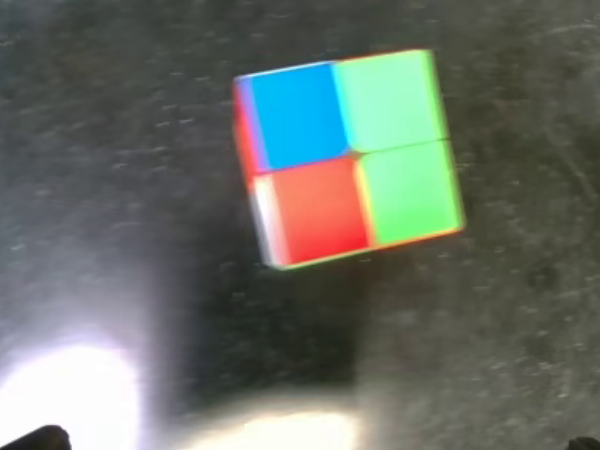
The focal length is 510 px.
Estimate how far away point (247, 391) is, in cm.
17.8
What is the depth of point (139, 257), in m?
0.171
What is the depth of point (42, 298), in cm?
16.7
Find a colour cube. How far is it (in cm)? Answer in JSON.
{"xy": [342, 126], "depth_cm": 13.0}
